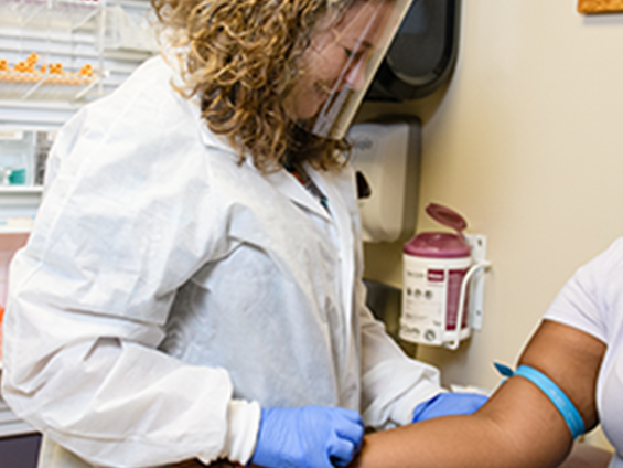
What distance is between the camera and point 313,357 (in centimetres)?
124

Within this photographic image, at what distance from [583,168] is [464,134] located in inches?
16.0

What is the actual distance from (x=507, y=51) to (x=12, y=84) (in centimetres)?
111

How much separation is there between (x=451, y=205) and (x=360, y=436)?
3.72 ft

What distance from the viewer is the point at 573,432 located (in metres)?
1.33

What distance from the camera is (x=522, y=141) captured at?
200 cm

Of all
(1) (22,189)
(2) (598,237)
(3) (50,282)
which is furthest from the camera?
(1) (22,189)

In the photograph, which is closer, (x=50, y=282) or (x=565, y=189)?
(x=50, y=282)

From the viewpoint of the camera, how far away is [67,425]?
43.2 inches

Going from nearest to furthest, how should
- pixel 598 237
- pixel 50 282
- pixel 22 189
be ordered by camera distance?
1. pixel 50 282
2. pixel 598 237
3. pixel 22 189

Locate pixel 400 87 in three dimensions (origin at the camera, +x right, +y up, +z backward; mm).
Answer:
(207, 338, -2129)

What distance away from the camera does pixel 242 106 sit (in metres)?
1.16

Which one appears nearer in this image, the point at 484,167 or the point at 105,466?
the point at 105,466

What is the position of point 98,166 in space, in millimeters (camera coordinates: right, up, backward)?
(-253, 81, -1103)

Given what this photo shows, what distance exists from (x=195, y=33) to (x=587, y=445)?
102 cm

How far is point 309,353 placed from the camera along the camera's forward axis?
48.5 inches

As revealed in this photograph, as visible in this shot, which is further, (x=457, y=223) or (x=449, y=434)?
(x=457, y=223)

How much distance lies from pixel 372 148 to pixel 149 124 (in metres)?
1.25

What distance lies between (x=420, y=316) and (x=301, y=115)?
0.92 metres

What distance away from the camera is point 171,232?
1.11 m

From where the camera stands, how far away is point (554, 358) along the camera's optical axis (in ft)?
4.41

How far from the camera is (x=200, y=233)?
1.13m

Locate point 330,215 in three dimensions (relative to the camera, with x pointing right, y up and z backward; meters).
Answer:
(0.03, 0.03, -1.30)
